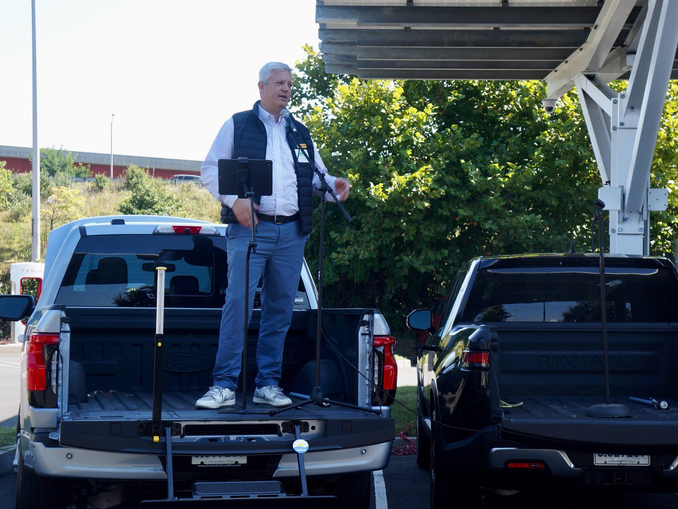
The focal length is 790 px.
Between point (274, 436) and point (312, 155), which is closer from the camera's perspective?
point (274, 436)

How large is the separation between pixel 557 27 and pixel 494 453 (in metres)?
6.82

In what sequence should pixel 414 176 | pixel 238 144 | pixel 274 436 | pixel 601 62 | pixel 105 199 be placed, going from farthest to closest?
pixel 105 199 > pixel 414 176 > pixel 601 62 > pixel 238 144 > pixel 274 436

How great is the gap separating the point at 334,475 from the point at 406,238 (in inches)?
490

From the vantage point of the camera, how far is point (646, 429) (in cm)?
390

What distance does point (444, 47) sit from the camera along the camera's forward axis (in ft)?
33.7

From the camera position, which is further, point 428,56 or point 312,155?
point 428,56

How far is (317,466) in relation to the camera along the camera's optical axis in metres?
3.94

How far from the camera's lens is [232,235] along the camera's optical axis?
15.7ft

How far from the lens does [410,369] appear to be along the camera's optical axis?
625 inches

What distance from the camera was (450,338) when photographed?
4.92 meters

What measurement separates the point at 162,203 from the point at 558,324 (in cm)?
3470

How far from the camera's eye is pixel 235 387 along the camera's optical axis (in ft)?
14.8

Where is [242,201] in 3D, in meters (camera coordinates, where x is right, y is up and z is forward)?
(-0.55, 0.30, 4.55)

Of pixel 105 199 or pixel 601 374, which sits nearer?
pixel 601 374

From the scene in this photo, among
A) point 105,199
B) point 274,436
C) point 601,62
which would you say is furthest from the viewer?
point 105,199

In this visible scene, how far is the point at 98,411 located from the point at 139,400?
491 millimetres

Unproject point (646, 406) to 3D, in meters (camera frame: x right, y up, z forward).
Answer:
(1.80, -0.88, 4.60)

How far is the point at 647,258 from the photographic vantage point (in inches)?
207

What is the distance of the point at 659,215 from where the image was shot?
1675 cm

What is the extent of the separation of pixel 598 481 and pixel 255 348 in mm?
2215

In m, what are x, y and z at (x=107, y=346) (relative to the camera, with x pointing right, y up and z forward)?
(-1.40, -0.56, 4.83)

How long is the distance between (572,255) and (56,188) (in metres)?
36.2
